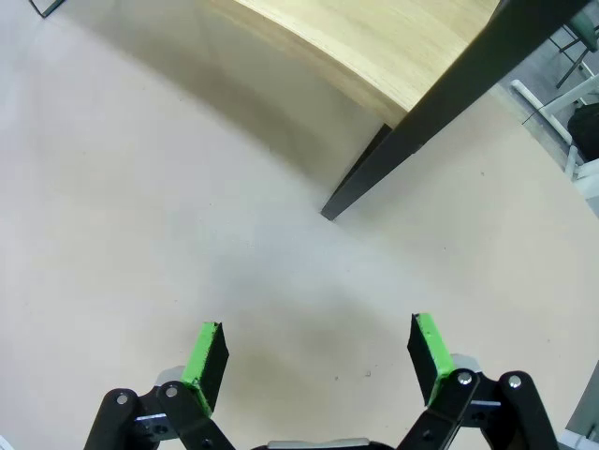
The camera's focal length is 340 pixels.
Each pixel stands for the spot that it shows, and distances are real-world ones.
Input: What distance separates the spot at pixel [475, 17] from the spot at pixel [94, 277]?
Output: ~30.2cm
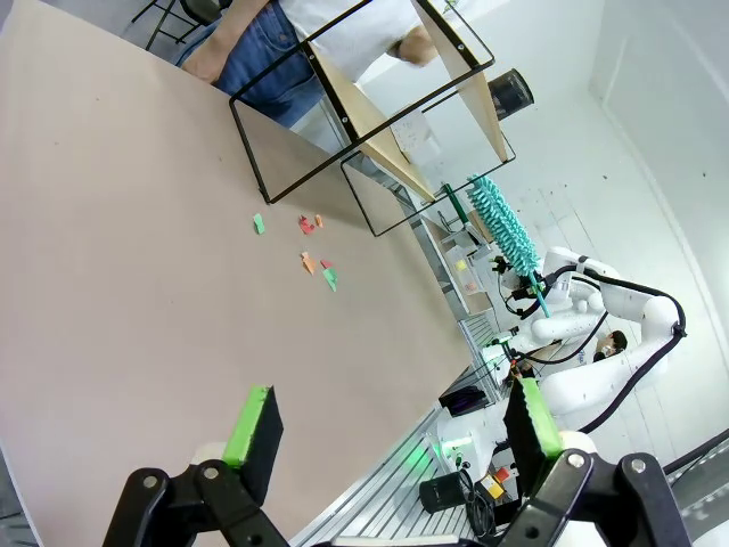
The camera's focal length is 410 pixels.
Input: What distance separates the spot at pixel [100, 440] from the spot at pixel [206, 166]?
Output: ~35.1cm
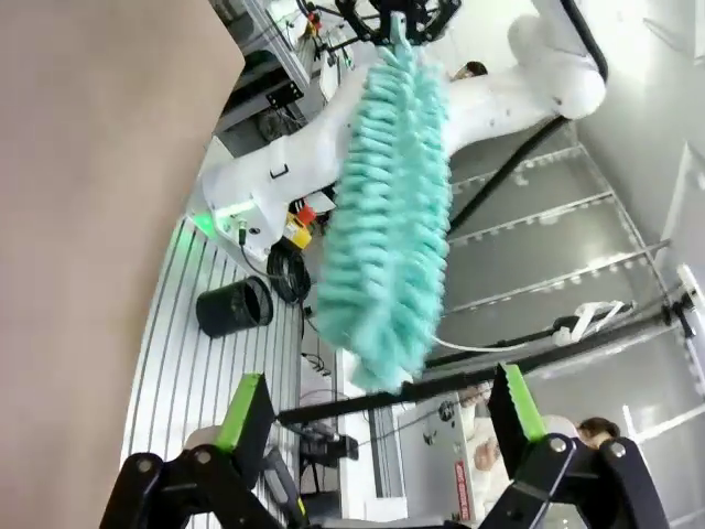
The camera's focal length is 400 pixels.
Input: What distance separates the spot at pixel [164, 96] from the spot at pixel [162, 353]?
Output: ~34.8cm
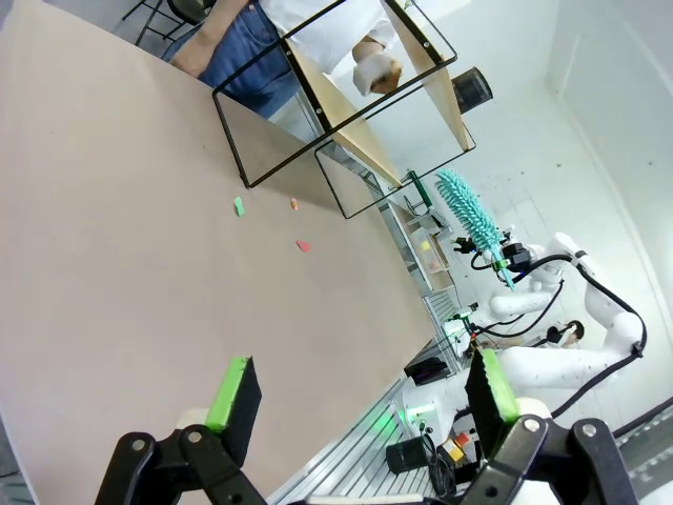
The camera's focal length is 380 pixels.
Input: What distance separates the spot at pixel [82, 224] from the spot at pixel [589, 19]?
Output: ~308.8cm
